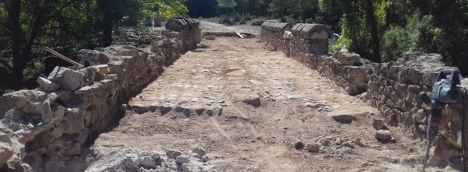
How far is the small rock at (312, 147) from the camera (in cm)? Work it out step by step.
Edge pixels: (305, 146), (319, 146)
Real size ≈ 17.4 cm
Apparent size = 319 - 305 = 14 px
Focal length ≈ 350 px
Distance = focal length × real size / apparent size = 350 × 17.4 / 14 = 435.0 cm
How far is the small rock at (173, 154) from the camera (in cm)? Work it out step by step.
Edge pixels: (165, 152), (181, 154)
Real size ≈ 18.6 cm
Apparent size = √((181 - 165)² + (154 - 152)²) = 16 px
Distance = focal length × real size / apparent size = 350 × 18.6 / 16 = 406.9 cm
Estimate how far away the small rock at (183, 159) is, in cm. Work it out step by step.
Edge pixels: (175, 159), (188, 158)
Real size ≈ 15.0 cm
Apparent size = √((188 - 175)² + (159 - 158)²) = 13 px
Distance = focal length × real size / apparent size = 350 × 15.0 / 13 = 403.8 cm
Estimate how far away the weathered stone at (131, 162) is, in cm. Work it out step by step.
Edge pixels: (123, 161), (139, 161)
Real size ≈ 17.0 cm
Apparent size = 139 - 123 = 16 px
Distance = focal length × real size / apparent size = 350 × 17.0 / 16 = 371.9 cm
